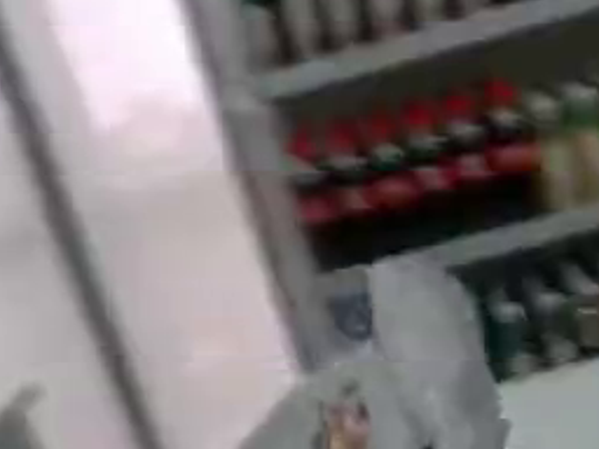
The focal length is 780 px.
(1) Find the real distance, not the image one, between point (541,115) and point (5,340). (in cm) Tell me briefly.
Solution: 159 centimetres or so.
(2) is point (24,54) closer than 90 centimetres to the camera
Solution: No
(3) distance from camera to point (359,127), in cm? Tell me briefly.
Solution: About 145 centimetres from the camera.
(4) 250 centimetres: is point (541,115) farther than that from the camera?
Solution: No
(5) How far does the camera sit from point (143,361), in cm? Tell me briefly.
Solution: Around 216 centimetres.
(6) Can you tell how far point (83,197) is from the camera, in cm? Tell me briefly.
Solution: Roughly 209 centimetres.
